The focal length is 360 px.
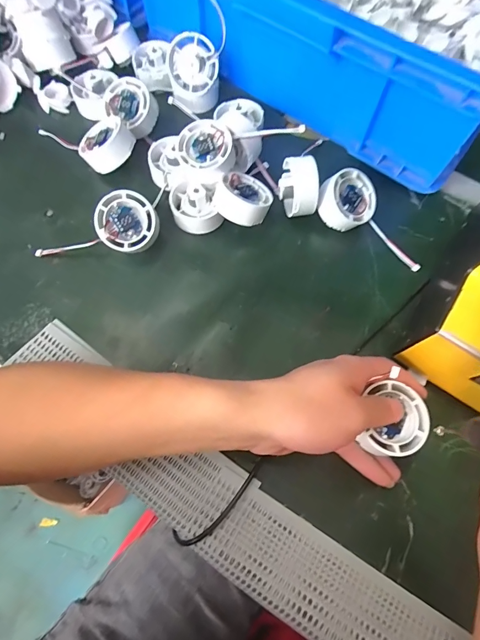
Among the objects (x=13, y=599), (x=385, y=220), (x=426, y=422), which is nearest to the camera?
(x=426, y=422)

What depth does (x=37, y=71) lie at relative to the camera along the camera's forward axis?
41.9 centimetres

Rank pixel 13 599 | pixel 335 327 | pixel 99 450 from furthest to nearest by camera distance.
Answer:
1. pixel 13 599
2. pixel 335 327
3. pixel 99 450

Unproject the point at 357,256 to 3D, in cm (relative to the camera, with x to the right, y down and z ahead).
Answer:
(11.7, -6.3, 35.5)

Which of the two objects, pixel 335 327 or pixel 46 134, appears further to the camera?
pixel 46 134

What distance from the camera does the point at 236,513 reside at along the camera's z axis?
0.862 feet

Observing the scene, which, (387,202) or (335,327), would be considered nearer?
(335,327)

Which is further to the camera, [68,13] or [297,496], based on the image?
[68,13]

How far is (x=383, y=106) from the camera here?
1.120 ft

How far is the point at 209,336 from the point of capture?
320 millimetres

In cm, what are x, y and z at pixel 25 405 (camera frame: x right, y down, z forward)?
(-13.9, 5.6, 23.2)

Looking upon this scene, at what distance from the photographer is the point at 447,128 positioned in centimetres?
31.9

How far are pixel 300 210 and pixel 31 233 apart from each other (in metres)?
0.287

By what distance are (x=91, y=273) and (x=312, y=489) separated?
274 millimetres

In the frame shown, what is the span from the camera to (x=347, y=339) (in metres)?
0.323

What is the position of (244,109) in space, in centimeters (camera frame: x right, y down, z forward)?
(0.5, -22.8, 38.6)

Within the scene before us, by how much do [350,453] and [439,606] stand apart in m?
0.113

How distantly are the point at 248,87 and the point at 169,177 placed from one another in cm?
17.0

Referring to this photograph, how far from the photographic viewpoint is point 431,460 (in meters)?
0.286

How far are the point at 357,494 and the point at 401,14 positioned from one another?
1.661 ft

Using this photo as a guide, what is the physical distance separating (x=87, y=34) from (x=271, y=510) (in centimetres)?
55.1

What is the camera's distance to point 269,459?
0.281 metres

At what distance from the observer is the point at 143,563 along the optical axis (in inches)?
14.90
